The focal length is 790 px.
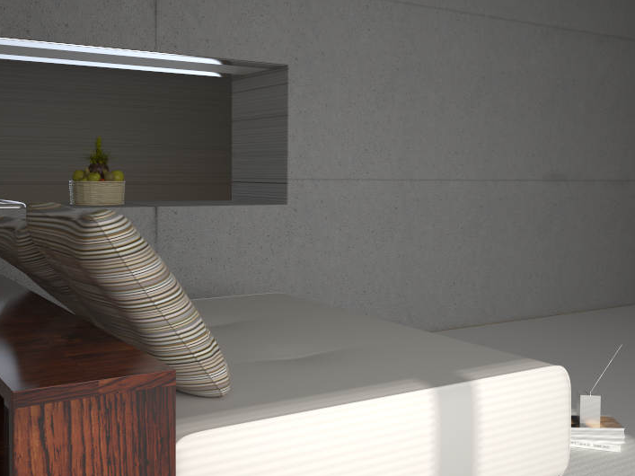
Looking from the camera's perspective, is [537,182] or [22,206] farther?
[537,182]

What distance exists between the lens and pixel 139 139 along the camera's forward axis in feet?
29.8

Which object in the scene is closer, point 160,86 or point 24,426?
point 24,426

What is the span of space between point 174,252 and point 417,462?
9.22 ft

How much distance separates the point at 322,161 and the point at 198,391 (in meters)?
3.27

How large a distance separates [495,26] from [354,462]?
4778mm

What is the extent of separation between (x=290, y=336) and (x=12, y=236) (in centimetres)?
121

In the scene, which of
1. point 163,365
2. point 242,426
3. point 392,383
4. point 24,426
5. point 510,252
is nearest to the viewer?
point 24,426

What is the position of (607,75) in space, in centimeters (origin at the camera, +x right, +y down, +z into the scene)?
(265, -148, 713)

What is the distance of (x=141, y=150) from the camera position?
909 centimetres

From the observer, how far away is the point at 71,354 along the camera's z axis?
225 cm

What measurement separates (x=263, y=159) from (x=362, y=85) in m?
0.89

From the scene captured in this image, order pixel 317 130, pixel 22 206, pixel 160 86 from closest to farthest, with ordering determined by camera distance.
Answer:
pixel 22 206
pixel 317 130
pixel 160 86

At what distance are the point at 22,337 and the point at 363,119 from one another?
3667 mm

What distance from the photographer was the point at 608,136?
720cm

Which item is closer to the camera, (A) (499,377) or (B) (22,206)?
(A) (499,377)

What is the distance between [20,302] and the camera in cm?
313

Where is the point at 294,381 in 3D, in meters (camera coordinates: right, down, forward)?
(-0.08, 0.49, 2.73)

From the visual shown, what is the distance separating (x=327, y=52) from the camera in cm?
552

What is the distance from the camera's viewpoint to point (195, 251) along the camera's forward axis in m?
5.11

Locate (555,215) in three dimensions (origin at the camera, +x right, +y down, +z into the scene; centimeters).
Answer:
(208, -20, 688)

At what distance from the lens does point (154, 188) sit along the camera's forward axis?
9.21 meters

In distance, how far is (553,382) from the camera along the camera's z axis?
292cm
